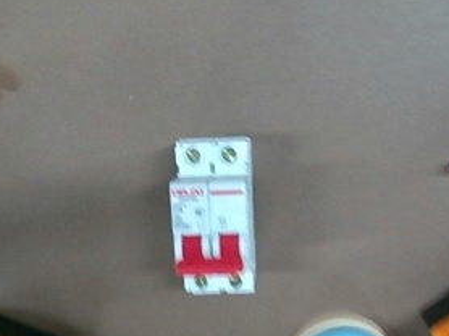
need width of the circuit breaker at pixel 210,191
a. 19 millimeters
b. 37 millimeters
b.
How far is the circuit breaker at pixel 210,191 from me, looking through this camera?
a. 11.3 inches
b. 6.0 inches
a.
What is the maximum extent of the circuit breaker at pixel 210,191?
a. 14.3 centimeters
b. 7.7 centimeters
b.
